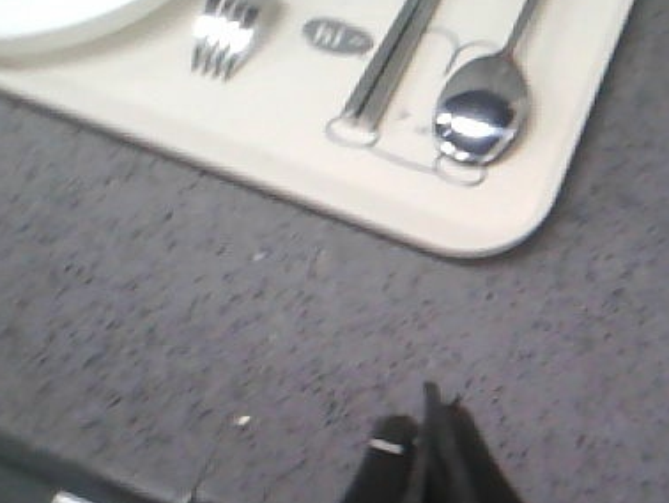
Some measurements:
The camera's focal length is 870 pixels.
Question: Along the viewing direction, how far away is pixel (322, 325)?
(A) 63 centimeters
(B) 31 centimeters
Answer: B

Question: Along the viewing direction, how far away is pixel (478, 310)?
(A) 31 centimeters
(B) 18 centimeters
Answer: A

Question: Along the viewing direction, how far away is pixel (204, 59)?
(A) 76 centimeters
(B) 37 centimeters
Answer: B

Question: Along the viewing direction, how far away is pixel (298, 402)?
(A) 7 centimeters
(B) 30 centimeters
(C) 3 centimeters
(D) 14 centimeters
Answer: B

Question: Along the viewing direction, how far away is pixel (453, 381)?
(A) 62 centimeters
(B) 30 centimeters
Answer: B

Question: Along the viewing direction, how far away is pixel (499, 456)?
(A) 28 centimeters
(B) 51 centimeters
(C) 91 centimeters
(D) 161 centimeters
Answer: A

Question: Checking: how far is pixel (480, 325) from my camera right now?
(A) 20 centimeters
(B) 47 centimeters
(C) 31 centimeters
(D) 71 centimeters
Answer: C

